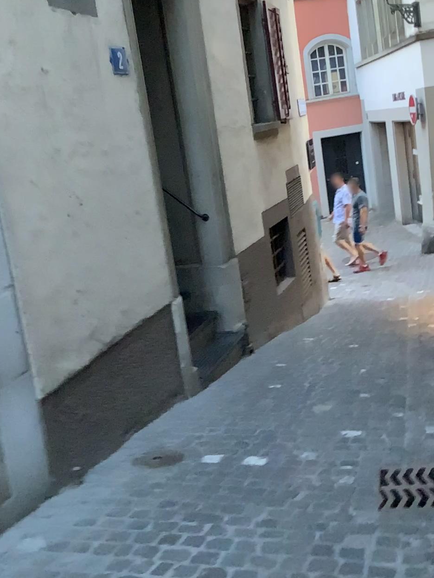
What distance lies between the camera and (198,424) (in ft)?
14.2

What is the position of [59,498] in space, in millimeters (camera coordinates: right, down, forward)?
(-695, 921, 3345)

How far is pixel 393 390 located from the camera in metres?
4.83

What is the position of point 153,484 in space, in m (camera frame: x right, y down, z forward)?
(-0.29, 0.89, 3.46)

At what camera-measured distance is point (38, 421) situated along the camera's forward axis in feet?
11.3

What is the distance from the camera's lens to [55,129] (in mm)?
3654

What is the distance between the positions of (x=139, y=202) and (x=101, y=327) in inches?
37.0

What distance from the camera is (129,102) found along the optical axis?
4.48 m

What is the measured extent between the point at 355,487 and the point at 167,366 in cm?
176

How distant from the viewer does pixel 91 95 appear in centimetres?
400

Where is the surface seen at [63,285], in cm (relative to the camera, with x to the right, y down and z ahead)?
(-76, -2, 368)

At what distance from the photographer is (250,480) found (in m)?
3.48

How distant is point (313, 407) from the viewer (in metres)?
4.59

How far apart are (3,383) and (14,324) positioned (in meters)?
0.26

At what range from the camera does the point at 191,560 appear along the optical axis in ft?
8.97
